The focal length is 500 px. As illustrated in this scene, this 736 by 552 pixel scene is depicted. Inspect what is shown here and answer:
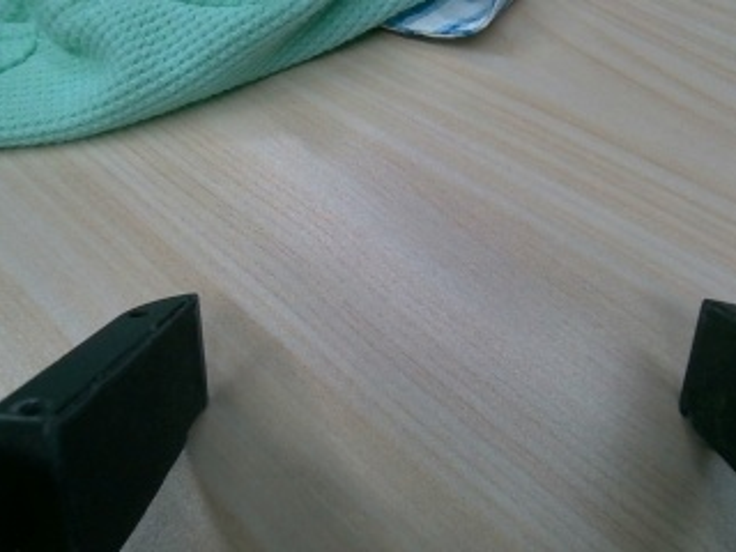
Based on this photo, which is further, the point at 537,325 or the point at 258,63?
the point at 258,63

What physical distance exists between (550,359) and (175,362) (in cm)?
7.2

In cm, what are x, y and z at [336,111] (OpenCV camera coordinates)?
(-0.8, -4.4, 13.5)

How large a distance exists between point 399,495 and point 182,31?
0.117 m

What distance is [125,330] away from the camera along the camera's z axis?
0.215 ft

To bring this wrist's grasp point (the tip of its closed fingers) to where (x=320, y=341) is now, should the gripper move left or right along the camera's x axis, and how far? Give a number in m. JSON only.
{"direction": "left", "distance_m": 0.024}

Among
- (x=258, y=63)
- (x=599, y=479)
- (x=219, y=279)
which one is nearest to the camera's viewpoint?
(x=599, y=479)

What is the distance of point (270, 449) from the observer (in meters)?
0.097

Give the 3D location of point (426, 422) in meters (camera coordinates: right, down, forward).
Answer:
(0.012, 0.029, 0.097)

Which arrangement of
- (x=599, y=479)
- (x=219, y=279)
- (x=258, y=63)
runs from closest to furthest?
1. (x=599, y=479)
2. (x=219, y=279)
3. (x=258, y=63)

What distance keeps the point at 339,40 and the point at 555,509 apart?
5.04 inches

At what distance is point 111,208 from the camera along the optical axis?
124mm

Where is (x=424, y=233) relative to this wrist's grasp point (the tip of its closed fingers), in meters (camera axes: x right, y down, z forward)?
(-0.001, -0.016, 0.004)

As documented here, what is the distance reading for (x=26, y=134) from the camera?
0.131 meters

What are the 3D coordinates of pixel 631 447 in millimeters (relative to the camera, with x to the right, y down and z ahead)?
(51, 33, 93)

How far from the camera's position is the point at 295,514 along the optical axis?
3.61 inches

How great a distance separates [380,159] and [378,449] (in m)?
0.070

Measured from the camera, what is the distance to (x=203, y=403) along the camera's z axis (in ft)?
0.319

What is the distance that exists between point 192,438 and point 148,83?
0.286 feet

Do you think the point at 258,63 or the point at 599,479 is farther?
the point at 258,63

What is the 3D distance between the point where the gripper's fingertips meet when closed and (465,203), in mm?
27

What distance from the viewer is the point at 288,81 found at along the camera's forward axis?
0.462 feet

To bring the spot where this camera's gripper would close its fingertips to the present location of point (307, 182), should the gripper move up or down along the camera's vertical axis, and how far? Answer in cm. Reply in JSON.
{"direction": "up", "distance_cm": 2.9}

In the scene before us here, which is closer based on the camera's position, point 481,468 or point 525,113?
point 481,468

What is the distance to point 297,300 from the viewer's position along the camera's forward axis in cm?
11.0

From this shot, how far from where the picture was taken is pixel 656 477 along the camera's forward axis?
0.296 ft

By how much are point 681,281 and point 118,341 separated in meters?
0.110
